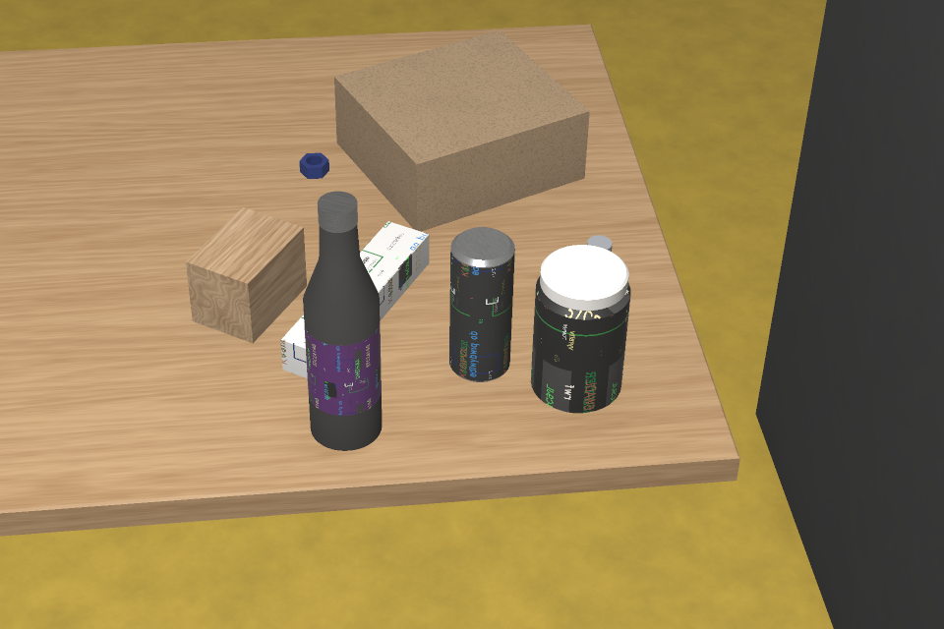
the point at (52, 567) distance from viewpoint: 7.1 feet
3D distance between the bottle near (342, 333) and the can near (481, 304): 0.5 feet
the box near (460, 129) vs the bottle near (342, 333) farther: the box
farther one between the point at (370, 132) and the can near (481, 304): the point at (370, 132)
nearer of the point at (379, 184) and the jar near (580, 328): the jar near (580, 328)
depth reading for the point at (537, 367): 4.7 feet
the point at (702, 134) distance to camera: 9.6 feet
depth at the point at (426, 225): 5.4 feet
